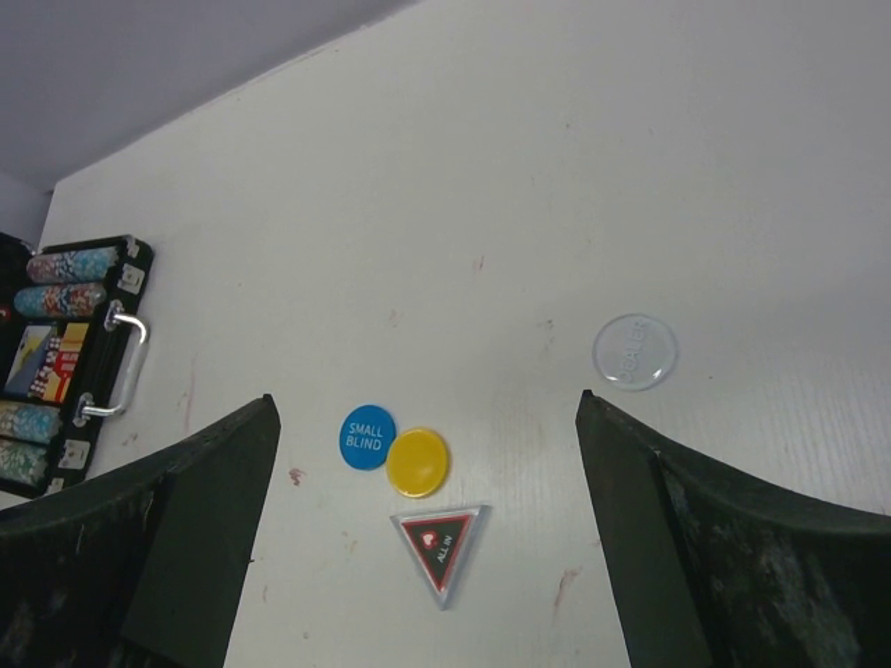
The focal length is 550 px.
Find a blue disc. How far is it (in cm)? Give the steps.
Position in the image: (369, 427)
Edge pixels: (367, 405), (367, 469)
Apparent span = 469 - 405 = 64 px
Physical span ~ 4.9 cm
Distance from the camera = focal length * physical span / apparent span = 550 * 4.9 / 64 = 42.1 cm
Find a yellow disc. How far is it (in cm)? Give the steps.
Position in the image: (419, 451)
Edge pixels: (417, 429), (417, 497)
Apparent span = 497 - 429 = 68 px
Physical span ~ 4.8 cm
Distance from the camera = focal length * physical span / apparent span = 550 * 4.8 / 68 = 38.8 cm
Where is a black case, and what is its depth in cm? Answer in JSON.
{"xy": [103, 348], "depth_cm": 58.6}
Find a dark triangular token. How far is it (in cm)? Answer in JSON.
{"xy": [437, 536], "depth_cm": 36.4}
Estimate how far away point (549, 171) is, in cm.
42.2
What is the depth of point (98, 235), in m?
0.726
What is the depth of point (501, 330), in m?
0.398
